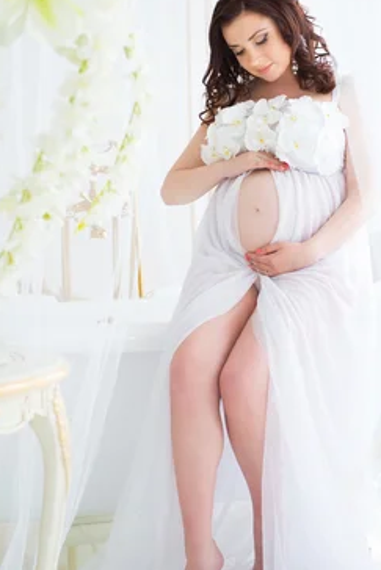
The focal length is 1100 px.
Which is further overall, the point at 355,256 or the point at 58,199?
the point at 355,256

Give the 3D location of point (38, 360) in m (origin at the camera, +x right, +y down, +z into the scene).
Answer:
(-0.25, 0.12, 1.79)

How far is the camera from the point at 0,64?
2.42 m

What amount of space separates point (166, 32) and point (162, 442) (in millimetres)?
1284

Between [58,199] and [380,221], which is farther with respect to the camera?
[380,221]

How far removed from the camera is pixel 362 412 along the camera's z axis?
2.52 m

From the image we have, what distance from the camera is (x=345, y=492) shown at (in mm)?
2456

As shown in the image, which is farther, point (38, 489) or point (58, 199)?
point (38, 489)

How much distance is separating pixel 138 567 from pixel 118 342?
521 mm

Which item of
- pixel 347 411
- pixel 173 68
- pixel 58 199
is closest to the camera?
pixel 58 199

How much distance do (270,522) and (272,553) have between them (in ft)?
0.22

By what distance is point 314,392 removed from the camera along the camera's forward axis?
248cm

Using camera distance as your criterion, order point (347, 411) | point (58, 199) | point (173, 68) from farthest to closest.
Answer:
1. point (173, 68)
2. point (347, 411)
3. point (58, 199)

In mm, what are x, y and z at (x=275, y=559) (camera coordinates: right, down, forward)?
(182, 590, 2378)

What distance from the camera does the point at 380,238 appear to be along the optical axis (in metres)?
2.75

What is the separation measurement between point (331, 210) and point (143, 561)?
0.95m

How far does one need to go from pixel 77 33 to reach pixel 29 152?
1.20m

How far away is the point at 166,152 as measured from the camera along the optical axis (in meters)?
3.45

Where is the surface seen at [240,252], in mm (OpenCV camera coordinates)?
(124, -80, 2725)

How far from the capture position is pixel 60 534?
191cm

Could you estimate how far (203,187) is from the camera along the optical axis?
280 centimetres

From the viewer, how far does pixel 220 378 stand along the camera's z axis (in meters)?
2.51

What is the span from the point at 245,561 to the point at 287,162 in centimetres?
99
